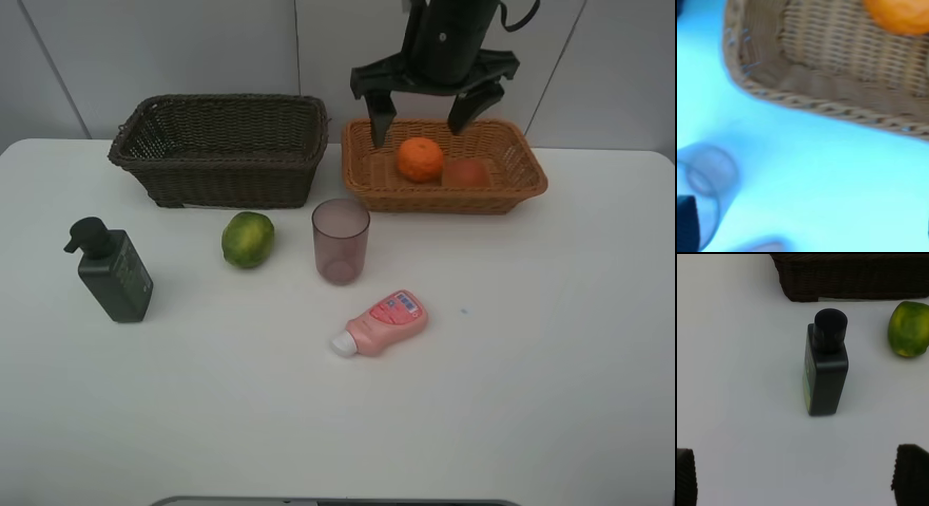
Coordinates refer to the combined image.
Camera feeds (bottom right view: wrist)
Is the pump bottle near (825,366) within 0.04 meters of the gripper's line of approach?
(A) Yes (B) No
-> B
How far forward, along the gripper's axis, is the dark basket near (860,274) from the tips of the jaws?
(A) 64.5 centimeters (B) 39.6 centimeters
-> B
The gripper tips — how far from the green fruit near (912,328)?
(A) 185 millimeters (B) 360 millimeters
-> B
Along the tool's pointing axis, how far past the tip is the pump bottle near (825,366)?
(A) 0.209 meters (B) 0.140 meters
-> A
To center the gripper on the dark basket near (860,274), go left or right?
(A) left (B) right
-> B
